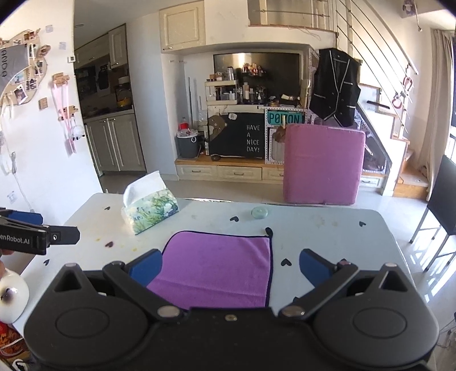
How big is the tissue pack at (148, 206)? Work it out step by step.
Real size ≈ 15.0 cm
Edge pixels: (134, 181), (157, 223)
Size in pixels = √((157 − 134)² + (223 − 181)²) = 48 px
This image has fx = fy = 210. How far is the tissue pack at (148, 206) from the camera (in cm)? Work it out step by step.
Distance = focal length × real size ÷ size in pixels = 210 × 15.0 ÷ 48 = 65.6 cm
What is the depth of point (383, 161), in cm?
184.5
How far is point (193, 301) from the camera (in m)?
0.419
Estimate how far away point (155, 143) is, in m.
2.281
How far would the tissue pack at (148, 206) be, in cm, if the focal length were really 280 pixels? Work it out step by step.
Distance = focal length × real size ÷ size in pixels = 280 × 15.0 ÷ 48 = 87.5 cm
